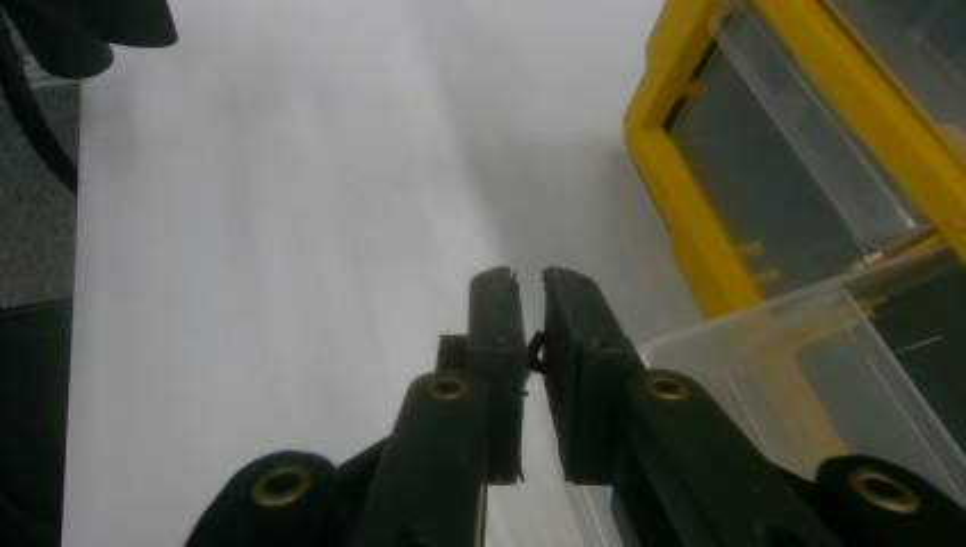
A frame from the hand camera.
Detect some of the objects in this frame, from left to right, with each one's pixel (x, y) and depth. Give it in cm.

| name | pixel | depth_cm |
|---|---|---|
| yellow storage organizer | [780, 153] | 20.0 |
| clear plastic container | [798, 197] | 19.8 |

